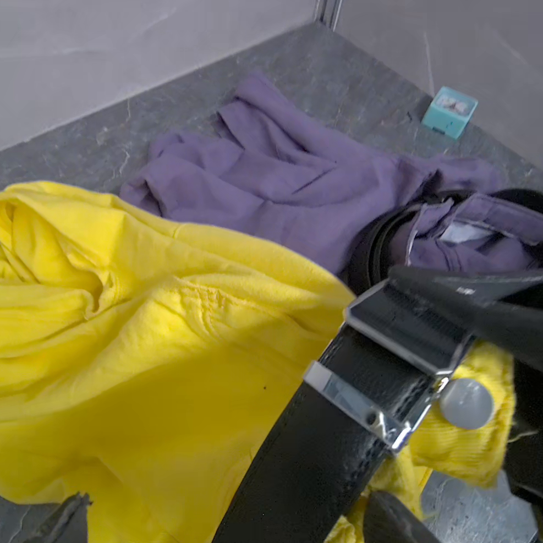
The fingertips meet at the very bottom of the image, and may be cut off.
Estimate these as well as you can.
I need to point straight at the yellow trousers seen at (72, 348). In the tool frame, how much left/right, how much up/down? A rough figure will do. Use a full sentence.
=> To line the gripper up with the yellow trousers seen at (72, 348) in its own frame, it should move 14 cm to the left and 9 cm down.
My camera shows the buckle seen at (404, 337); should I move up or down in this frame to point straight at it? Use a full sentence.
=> In this camera frame, the fingers aim at the buckle seen at (404, 337) once they move up.
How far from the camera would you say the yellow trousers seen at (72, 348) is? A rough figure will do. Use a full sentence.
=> The picture puts the yellow trousers seen at (72, 348) at a depth of 33 cm.
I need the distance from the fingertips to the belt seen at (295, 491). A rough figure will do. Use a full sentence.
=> The belt seen at (295, 491) sits 4 cm from the gripper's fingertips.
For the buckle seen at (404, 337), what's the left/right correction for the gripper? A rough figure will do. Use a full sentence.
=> The left/right displacement of the buckle seen at (404, 337) relative to the tool tip is 6 cm to the right.
